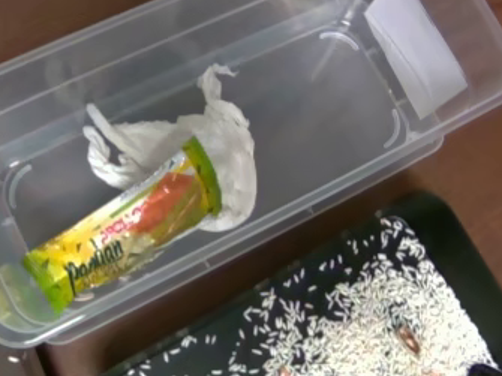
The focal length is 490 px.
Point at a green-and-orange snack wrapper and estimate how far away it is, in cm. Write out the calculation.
Position in the image: (114, 241)
Endpoints: (42, 289), (213, 170)
Size in the image = sqrt((213 - 42)^2 + (289 - 170)^2) = 208 px
Real size: about 13.1 cm
Distance from the camera = focal length * real size / size in the image = 490 * 13.1 / 208 = 30.9 cm
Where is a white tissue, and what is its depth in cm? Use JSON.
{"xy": [147, 140], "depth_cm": 31.9}
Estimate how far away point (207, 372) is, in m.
0.33
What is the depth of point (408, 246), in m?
0.35
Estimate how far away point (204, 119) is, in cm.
32.8
